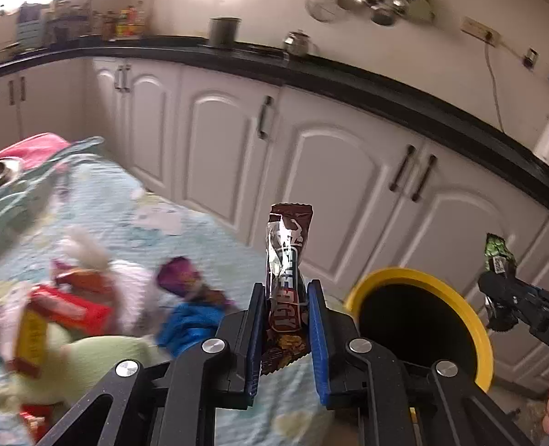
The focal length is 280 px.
From the viewpoint of this photo, the spot at pixel column 130, row 27 is 128.1 cm away.
The distance between the lens and the spot at pixel column 343, row 13 is 95.1 cm.
For the spot at pixel column 284, row 345 versus the spot at pixel column 70, row 285, the deeper object is the spot at pixel column 70, row 285.
The distance between the camera and the spot at pixel column 227, row 441 comes out to 16.5 cm.
From the spot at pixel column 130, row 27 to the spot at pixel column 343, row 13 it is 128.5 cm.
